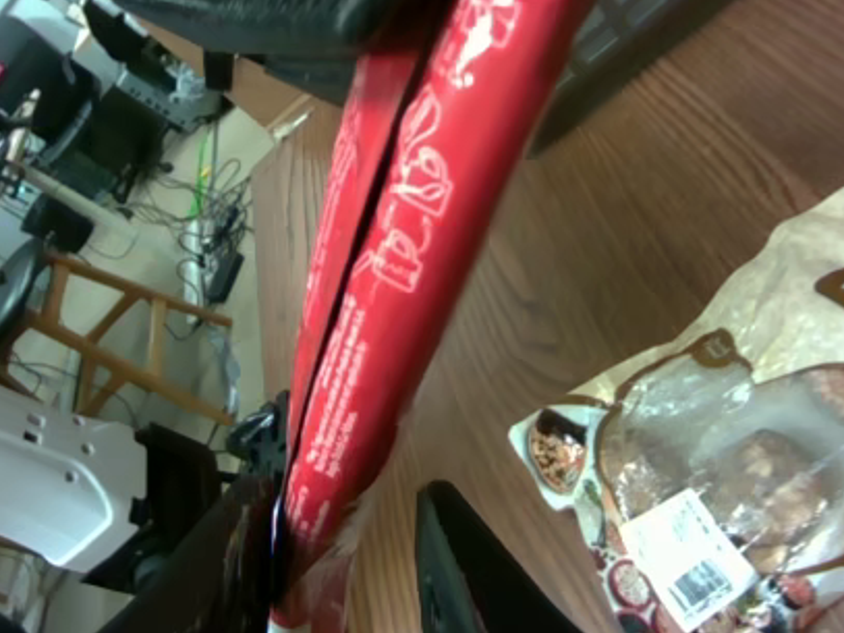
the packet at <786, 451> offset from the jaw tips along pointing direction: 16 centimeters.
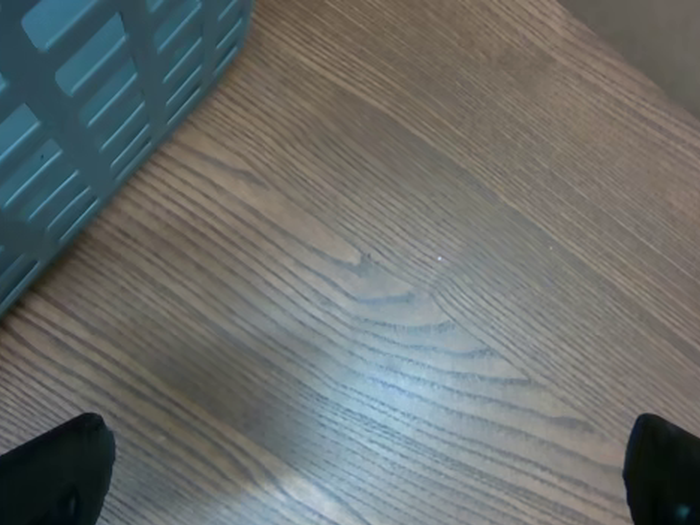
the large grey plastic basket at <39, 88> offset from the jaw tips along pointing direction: 6 centimeters.
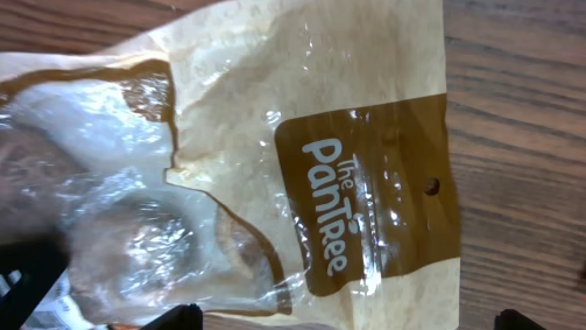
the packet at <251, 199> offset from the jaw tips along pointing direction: 6 centimeters.
